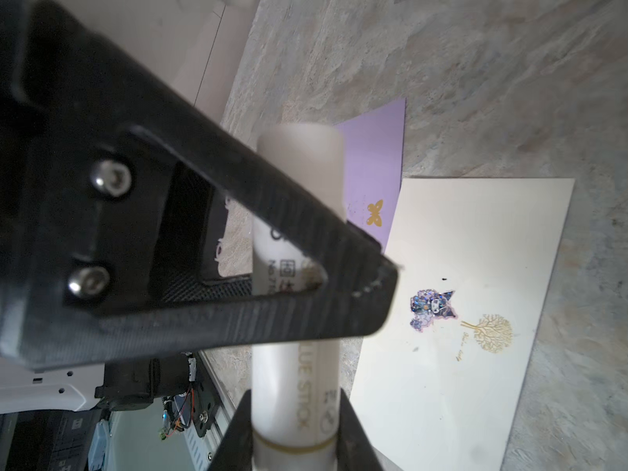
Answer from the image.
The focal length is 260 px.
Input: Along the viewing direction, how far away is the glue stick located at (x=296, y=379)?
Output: 0.063 m
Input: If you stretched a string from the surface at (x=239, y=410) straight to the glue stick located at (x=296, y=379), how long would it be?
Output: 0.026 m
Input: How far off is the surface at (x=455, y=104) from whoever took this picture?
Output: 0.251 m
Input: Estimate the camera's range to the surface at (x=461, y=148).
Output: 0.238 m
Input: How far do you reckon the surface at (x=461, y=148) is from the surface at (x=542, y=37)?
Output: 0.082 m
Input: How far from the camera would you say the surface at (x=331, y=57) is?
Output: 0.378 m
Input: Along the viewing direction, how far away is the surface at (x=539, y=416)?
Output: 0.170 m
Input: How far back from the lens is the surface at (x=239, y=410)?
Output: 0.074 m
